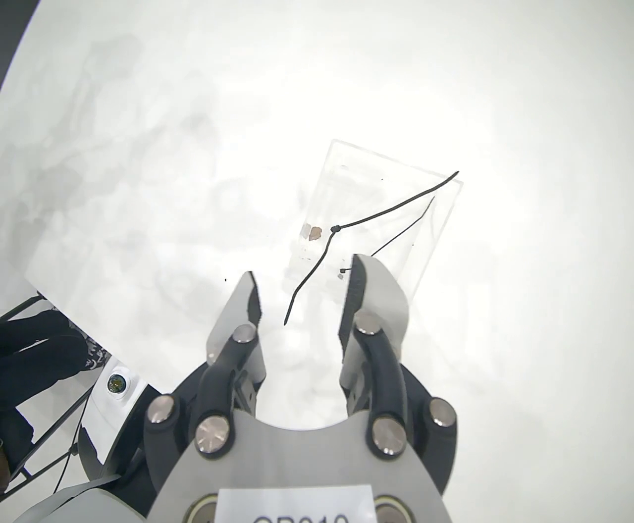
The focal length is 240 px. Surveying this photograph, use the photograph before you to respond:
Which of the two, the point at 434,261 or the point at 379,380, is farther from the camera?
the point at 434,261

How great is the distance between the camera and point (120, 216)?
23.4cm

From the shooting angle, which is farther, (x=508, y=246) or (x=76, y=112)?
(x=76, y=112)

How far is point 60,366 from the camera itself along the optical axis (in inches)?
26.36

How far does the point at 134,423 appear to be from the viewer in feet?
1.67

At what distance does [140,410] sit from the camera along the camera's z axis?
0.51 metres

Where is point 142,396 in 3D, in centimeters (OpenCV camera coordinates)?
(-36.8, 29.9, 49.9)

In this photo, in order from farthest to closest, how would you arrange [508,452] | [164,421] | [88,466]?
[88,466]
[508,452]
[164,421]

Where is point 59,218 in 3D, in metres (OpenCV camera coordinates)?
(-0.275, -0.044, 0.241)

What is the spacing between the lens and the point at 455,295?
20.9 cm

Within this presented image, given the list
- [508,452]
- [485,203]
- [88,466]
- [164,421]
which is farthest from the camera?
[88,466]

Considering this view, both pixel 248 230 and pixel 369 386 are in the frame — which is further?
pixel 248 230

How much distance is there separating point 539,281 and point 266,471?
0.26 meters

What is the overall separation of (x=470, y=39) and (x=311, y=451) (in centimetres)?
29.8

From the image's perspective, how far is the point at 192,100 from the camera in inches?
8.40

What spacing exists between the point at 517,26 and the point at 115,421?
2.979ft

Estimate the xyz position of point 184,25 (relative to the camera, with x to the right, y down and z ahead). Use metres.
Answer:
(-0.121, -0.222, 0.206)

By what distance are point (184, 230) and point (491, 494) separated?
0.42 meters

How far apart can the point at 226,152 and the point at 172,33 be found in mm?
130

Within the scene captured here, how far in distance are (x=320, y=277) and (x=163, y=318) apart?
0.549 feet

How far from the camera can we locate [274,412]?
0.24 metres

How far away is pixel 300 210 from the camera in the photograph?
0.705 feet

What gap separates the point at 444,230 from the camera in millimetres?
204
